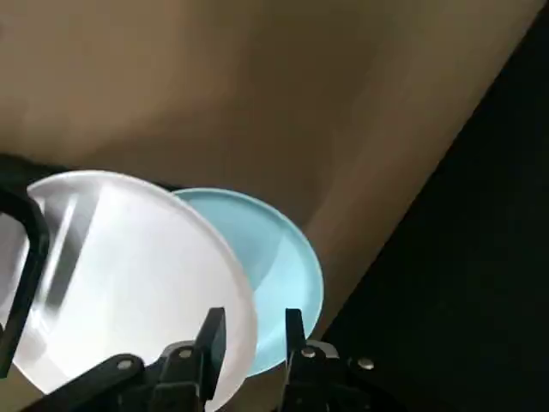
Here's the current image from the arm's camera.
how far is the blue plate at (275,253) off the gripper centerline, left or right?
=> Right: 8 mm.
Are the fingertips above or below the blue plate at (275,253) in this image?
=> Below.
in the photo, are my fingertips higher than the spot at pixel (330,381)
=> Yes.
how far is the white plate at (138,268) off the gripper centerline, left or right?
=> Left: 76 mm.
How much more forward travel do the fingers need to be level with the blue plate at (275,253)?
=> 148 mm.
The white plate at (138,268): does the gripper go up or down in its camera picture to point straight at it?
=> Up.
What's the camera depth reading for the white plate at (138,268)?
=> 203 mm.
